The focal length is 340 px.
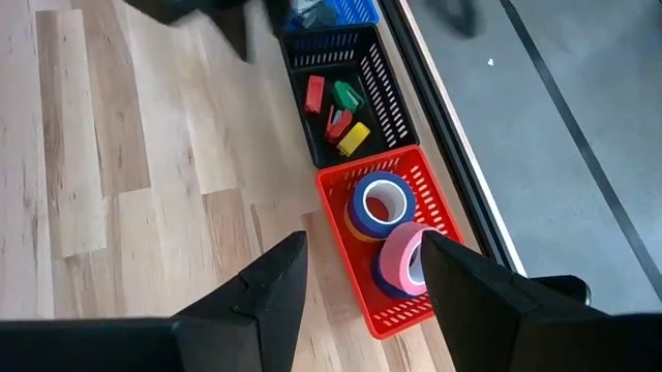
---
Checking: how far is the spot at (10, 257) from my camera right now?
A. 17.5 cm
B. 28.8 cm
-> B.
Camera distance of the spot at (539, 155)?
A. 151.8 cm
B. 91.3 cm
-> A.
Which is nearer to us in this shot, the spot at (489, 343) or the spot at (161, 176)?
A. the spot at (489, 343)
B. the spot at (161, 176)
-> A.
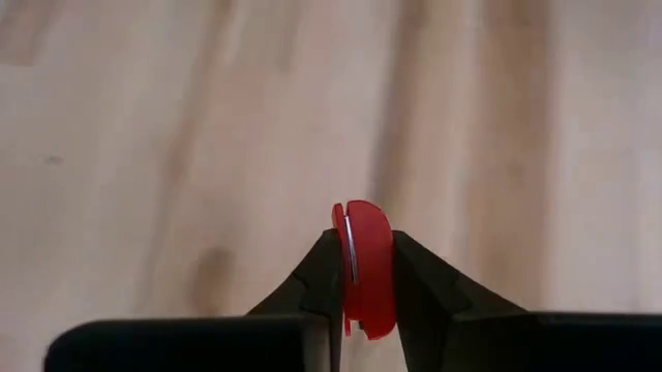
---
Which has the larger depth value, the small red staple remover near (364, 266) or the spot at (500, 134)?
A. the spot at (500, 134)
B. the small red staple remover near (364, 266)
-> A.
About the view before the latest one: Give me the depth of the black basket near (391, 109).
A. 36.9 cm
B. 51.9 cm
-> A.
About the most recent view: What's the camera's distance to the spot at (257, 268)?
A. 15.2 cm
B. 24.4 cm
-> A.
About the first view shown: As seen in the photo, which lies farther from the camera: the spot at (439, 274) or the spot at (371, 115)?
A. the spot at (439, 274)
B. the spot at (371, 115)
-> B.
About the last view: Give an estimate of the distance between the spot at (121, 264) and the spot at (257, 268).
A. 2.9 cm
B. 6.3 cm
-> B.
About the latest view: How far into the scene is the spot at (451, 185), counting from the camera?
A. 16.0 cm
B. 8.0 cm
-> A.
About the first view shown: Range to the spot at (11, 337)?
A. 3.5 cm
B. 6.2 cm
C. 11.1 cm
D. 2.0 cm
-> A.
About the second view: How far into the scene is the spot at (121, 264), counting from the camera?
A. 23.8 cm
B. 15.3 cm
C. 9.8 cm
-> B.
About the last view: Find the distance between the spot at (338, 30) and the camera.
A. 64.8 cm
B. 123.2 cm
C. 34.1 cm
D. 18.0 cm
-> D.
